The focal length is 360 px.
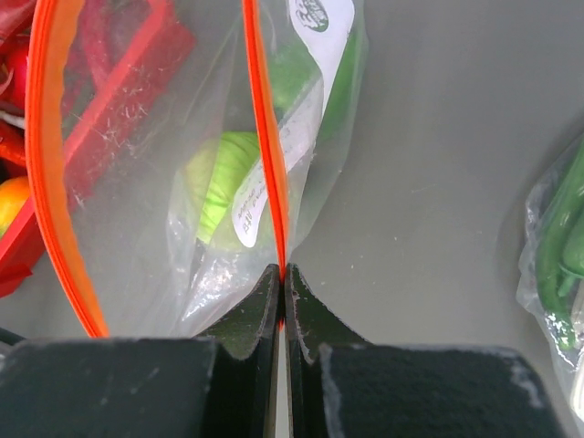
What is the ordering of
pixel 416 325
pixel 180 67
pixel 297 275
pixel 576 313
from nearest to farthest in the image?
pixel 297 275 < pixel 576 313 < pixel 416 325 < pixel 180 67

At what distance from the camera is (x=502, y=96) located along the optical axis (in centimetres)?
28.1

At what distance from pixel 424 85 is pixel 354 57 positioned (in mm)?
64

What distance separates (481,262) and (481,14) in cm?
19.9

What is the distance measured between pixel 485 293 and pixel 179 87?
1.138ft

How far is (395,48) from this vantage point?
29.8cm

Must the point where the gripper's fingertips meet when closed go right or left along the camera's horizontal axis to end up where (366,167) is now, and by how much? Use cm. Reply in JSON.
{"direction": "right", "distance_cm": 7.0}

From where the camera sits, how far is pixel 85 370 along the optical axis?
3.2cm

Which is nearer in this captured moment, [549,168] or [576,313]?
[576,313]

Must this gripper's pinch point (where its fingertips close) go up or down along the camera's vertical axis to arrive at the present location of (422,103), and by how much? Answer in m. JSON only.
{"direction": "up", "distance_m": 0.119}

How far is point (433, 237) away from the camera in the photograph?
30.9cm

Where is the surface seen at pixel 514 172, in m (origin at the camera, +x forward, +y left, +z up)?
(0.285, -0.179, 0.040)

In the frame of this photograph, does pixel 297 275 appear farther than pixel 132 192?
No

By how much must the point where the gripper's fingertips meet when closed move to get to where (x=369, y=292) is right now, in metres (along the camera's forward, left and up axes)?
(0.182, -0.075, -0.045)

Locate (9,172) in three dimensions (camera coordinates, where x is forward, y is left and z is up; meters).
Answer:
(0.409, 0.327, 0.057)

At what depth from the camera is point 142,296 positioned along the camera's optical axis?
402 millimetres

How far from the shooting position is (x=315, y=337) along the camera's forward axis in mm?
80

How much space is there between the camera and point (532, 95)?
275 millimetres

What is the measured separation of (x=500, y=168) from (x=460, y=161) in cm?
3.1

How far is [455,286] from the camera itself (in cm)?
30.9

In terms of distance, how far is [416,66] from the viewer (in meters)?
0.296

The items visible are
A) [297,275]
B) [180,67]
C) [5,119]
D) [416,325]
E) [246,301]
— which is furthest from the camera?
[5,119]

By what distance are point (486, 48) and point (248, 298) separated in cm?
28.9

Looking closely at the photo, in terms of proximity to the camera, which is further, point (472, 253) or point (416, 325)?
point (416, 325)

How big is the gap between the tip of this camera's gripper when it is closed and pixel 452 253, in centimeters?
21.2

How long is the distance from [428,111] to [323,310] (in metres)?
0.253

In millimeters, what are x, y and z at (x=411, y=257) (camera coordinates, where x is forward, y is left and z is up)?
(317, -106, -32)
